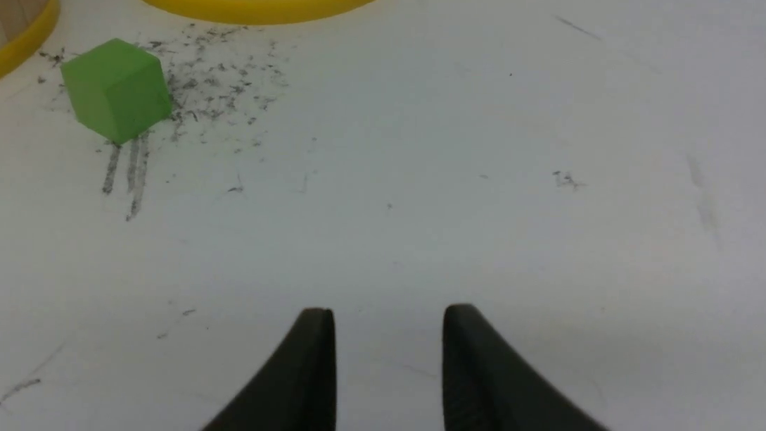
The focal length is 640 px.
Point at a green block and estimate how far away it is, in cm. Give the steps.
Pixel: (114, 79)
Endpoints: (98, 46), (138, 134)
Size in the image = √((138 − 98)² + (134 − 46)²) = 97 px
Physical size ≈ 4.6 cm
Depth = focal length × physical size / size in the image = 640 × 4.6 / 97 = 30.4 cm
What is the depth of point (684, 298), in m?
0.258
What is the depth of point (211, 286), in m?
0.256
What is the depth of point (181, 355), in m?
0.233
